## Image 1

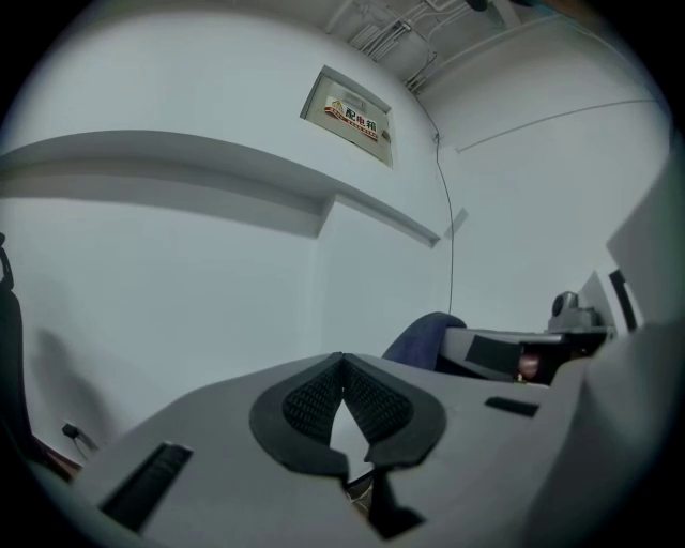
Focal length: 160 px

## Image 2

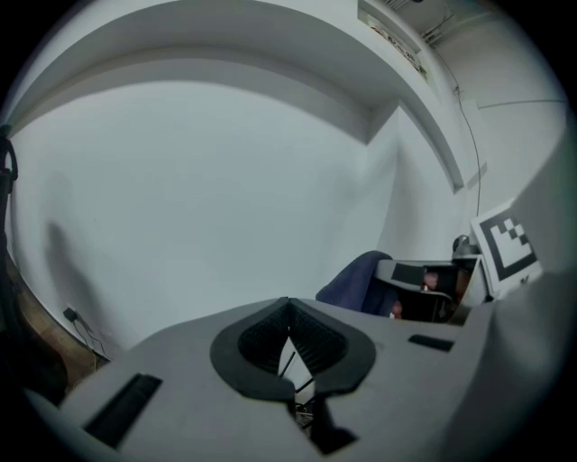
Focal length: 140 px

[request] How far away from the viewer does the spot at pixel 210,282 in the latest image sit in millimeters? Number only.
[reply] 308
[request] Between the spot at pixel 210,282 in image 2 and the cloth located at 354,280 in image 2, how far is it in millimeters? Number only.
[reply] 330
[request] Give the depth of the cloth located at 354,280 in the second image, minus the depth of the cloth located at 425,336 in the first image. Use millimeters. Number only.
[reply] 33
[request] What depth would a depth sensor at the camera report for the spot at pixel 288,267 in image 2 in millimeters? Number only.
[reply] 356
